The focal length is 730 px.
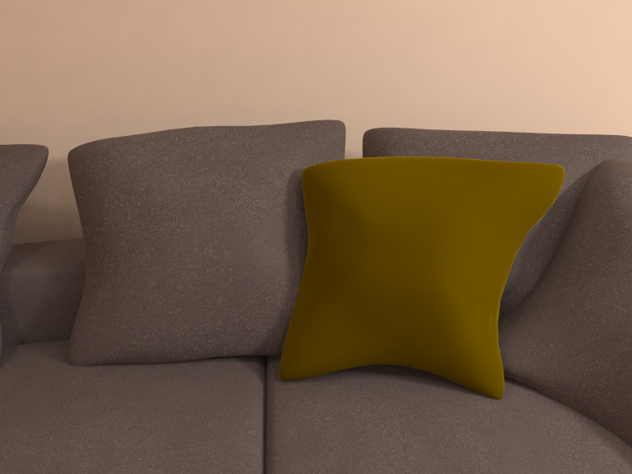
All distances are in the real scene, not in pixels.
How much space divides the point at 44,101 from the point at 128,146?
0.60 metres

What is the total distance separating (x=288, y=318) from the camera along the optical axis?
1844 millimetres

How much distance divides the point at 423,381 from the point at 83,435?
76cm

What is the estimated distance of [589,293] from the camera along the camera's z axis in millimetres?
1568

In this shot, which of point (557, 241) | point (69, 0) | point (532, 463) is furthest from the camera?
point (69, 0)

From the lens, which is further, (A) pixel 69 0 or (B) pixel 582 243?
(A) pixel 69 0

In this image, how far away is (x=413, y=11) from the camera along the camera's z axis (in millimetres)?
2346

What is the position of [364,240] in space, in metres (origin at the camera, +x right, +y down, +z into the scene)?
(0.11, 0.01, 1.67)

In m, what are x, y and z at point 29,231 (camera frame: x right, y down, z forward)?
(-0.98, -0.02, 2.51)

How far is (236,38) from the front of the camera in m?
2.34

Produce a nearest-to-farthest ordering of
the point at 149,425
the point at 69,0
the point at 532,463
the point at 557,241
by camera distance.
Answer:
1. the point at 532,463
2. the point at 149,425
3. the point at 557,241
4. the point at 69,0

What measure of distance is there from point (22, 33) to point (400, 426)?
1694mm

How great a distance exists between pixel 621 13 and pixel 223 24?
4.34ft

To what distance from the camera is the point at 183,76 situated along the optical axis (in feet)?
7.77

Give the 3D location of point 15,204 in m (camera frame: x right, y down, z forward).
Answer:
(-0.84, -0.09, 2.05)

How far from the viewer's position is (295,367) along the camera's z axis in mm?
1756

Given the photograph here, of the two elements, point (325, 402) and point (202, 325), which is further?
point (202, 325)

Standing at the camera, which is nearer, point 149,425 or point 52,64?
point 149,425

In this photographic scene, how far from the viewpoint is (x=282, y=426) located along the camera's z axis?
1.61 m

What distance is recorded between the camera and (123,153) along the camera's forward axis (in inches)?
75.7

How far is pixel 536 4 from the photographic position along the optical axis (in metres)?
2.36

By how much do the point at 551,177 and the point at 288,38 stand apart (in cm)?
107

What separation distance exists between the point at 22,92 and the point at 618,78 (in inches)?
78.3
